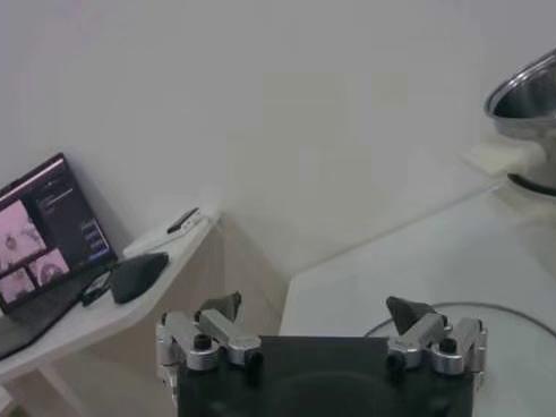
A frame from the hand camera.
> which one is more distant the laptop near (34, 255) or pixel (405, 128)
laptop near (34, 255)
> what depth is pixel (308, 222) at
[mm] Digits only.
753
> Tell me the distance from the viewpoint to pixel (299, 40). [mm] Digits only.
635
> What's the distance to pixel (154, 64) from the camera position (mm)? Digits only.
694
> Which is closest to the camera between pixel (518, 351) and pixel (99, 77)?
pixel (518, 351)
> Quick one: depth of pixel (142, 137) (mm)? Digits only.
749
